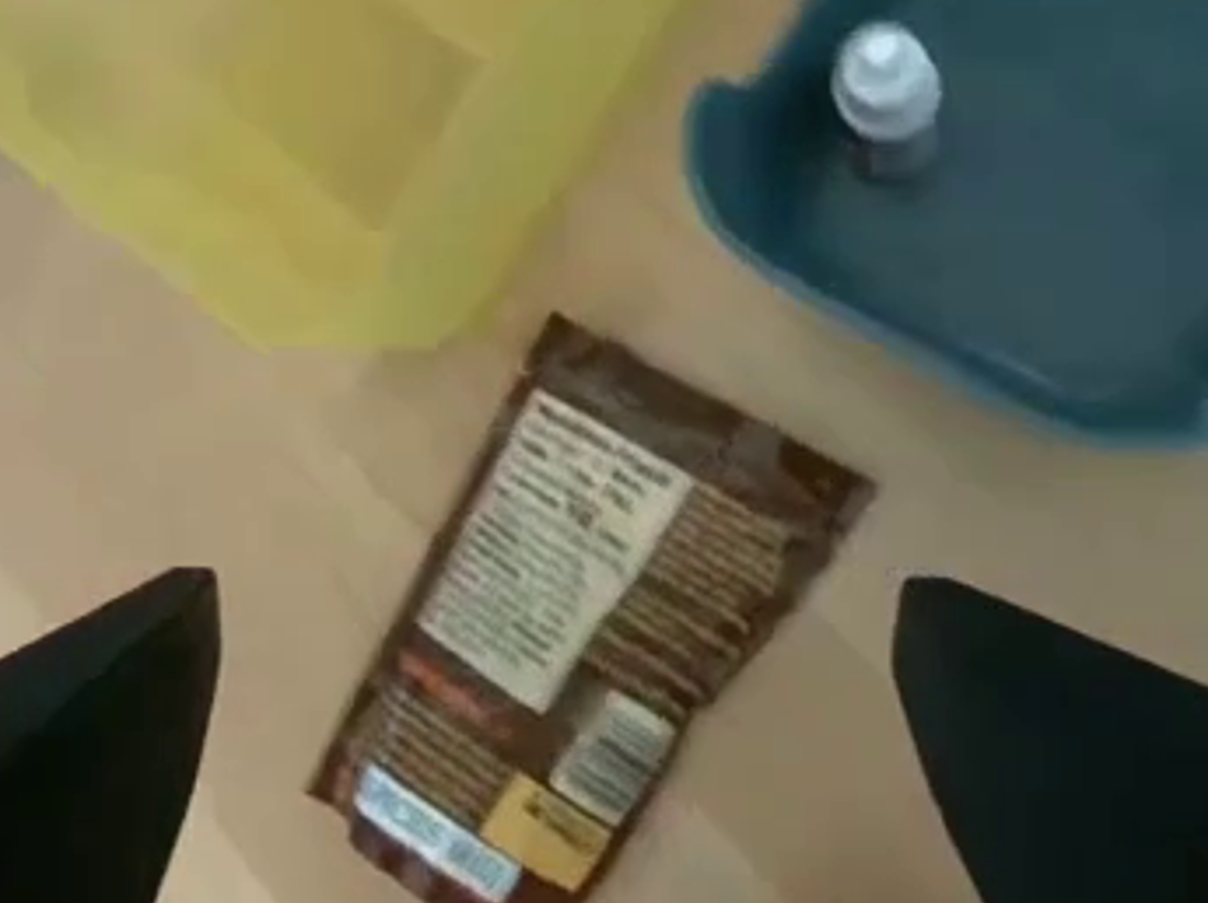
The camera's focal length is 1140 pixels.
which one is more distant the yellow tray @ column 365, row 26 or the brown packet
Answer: The yellow tray.
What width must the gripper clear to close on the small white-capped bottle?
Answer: 2 cm.
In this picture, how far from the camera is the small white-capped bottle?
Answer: 20 cm.
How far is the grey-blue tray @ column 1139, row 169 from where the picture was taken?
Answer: 22 cm.
